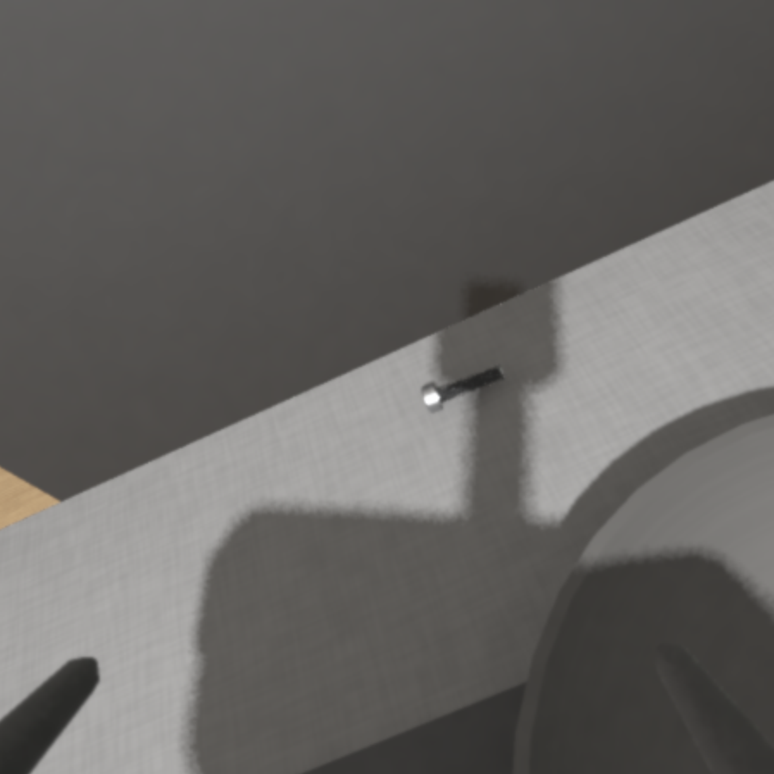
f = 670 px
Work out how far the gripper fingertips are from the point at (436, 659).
Around 7.1 cm to the point at (436, 659).
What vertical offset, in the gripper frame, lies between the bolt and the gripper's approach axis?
Should be 2.5 cm up.
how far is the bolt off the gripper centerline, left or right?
1.7 cm right to line up with the bolt.
